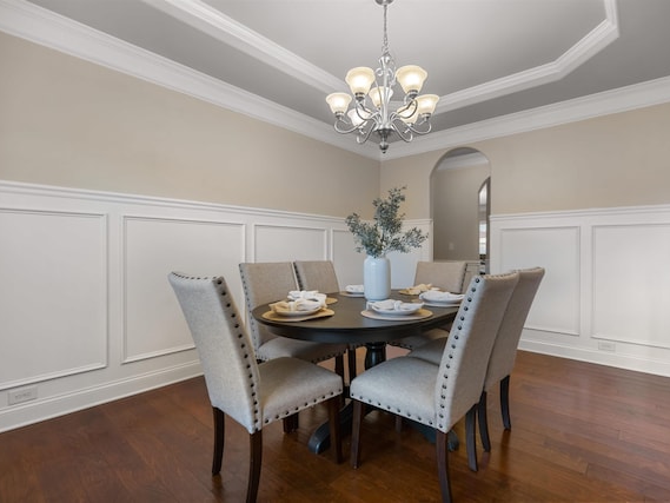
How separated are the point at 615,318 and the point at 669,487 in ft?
6.38

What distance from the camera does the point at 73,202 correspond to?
2179mm

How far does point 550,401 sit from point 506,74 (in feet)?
8.62

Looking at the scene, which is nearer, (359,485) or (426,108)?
(359,485)

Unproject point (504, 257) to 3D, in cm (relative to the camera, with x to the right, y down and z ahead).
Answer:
(187, 6, 361)

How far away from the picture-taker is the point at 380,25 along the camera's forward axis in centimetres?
223

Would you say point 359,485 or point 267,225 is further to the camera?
point 267,225

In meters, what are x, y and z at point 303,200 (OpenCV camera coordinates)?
(-0.34, -0.55, 3.66)

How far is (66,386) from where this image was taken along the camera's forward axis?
2.16 meters

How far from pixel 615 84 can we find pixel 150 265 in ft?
13.4

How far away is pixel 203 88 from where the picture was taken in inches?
110

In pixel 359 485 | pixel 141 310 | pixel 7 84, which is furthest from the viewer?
pixel 141 310

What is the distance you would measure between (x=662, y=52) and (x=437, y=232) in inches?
167

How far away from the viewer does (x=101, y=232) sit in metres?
2.30

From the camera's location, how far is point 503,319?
1579 millimetres

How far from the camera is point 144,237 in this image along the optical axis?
249 centimetres

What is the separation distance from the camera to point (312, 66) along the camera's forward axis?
2764 millimetres

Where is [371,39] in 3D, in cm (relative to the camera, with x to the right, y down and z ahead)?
(27, -152, 238)

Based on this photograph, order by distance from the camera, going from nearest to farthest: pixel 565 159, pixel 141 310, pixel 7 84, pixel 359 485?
pixel 359 485
pixel 7 84
pixel 141 310
pixel 565 159

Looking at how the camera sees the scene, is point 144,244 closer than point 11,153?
No

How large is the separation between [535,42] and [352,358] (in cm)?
262

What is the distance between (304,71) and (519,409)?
2.95 m

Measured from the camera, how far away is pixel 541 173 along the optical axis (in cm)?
337
